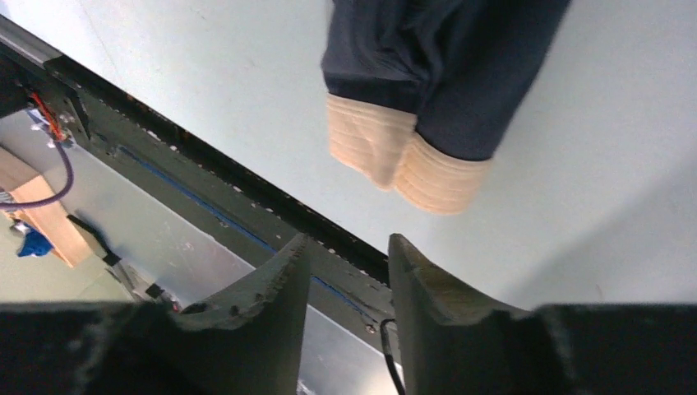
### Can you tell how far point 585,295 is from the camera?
7.9 in

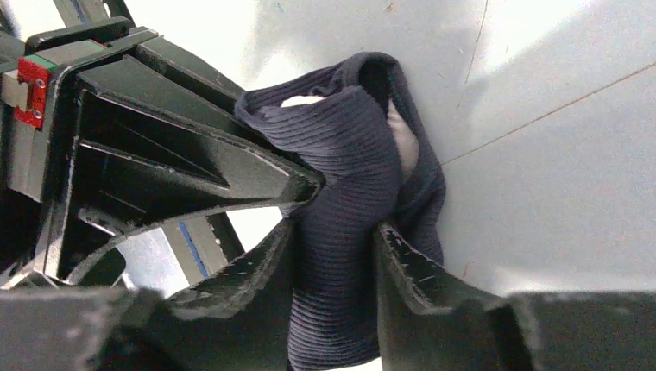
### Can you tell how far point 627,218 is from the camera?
3.7 in

